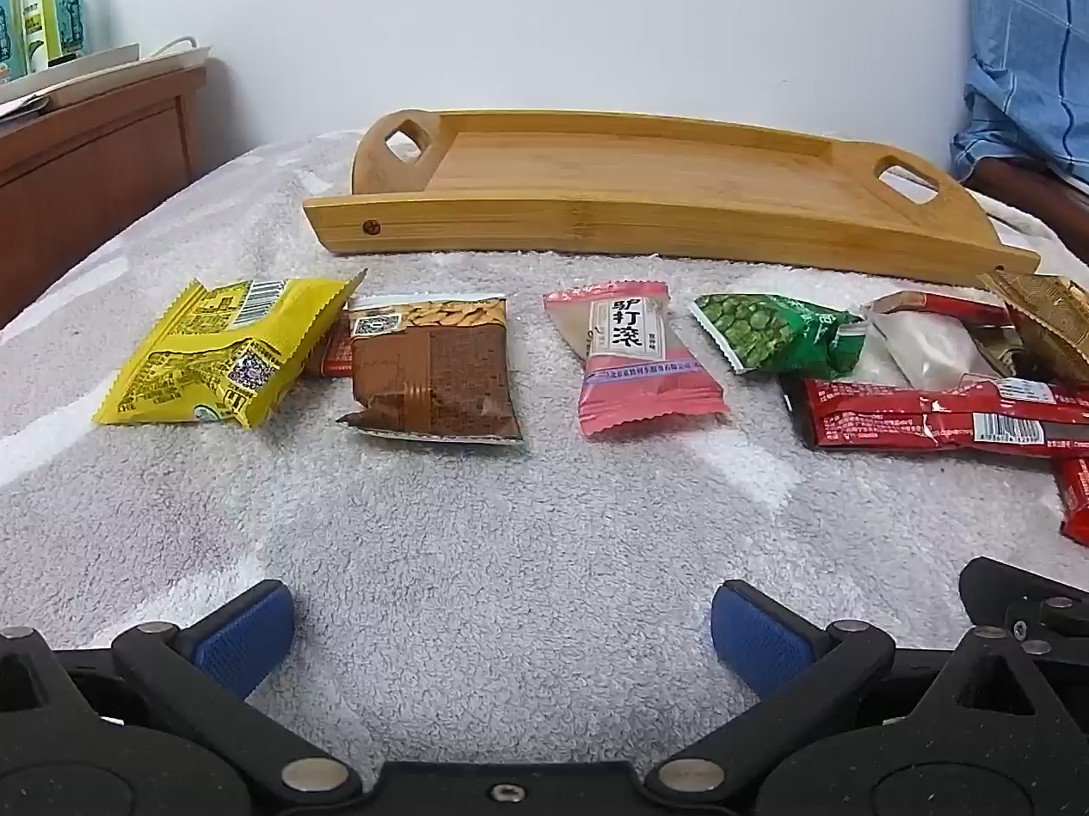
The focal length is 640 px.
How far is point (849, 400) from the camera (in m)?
0.190
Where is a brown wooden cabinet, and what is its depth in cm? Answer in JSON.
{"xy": [21, 201], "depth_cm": 35.2}
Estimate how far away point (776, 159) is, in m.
0.428
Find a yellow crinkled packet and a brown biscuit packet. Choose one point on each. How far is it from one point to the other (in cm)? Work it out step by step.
Yellow crinkled packet: at (224, 356), depth ~ 18.9 cm
Brown biscuit packet: at (430, 369), depth ~ 18.6 cm
Offset in the image plane ~ 6.8 cm
Depth offset = 18.9 - 18.6 = 0.3 cm
Distance = sqrt(offset in the image plane**2 + depth offset**2) = sqrt(6.8**2 + 0.3**2) = 6.8 cm
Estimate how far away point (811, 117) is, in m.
0.665
